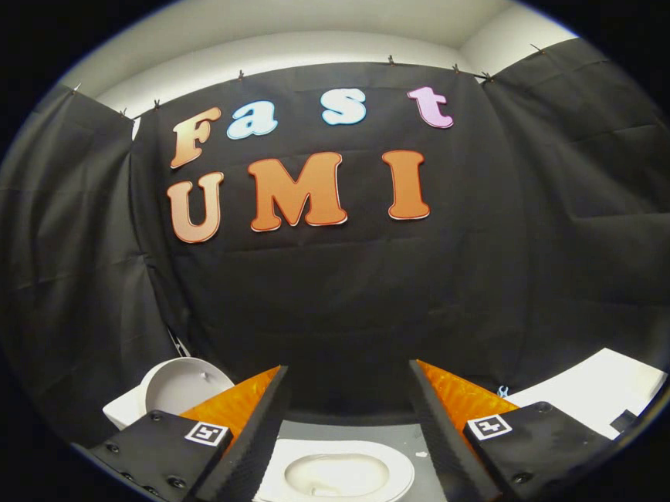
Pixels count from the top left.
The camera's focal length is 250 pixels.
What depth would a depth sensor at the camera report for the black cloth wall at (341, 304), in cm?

102.5 cm

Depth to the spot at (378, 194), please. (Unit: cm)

97.6 cm

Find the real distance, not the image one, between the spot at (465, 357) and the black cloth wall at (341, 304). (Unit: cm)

71.1 cm

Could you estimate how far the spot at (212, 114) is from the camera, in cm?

97.3 cm

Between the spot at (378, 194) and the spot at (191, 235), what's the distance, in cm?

87.8 cm

